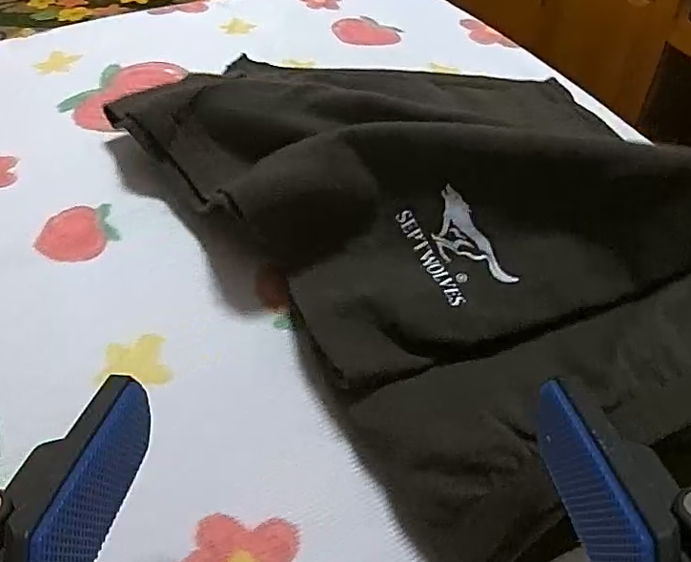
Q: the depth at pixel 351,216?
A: 181 mm.
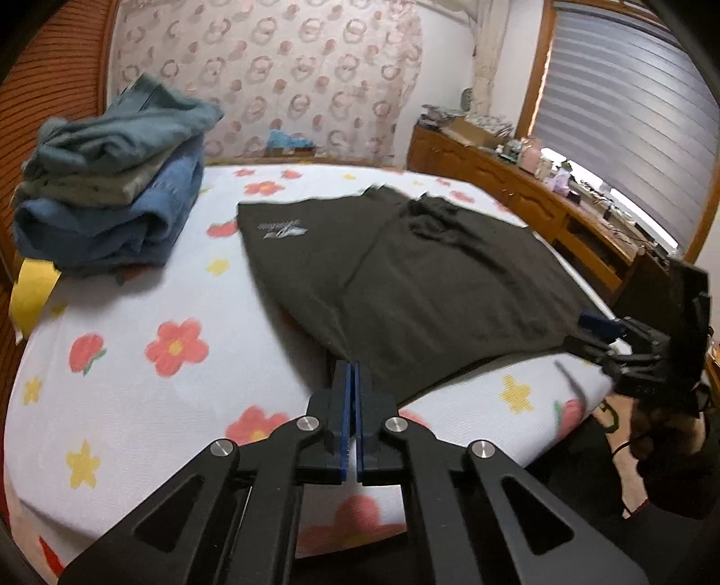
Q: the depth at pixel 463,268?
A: 235 mm.
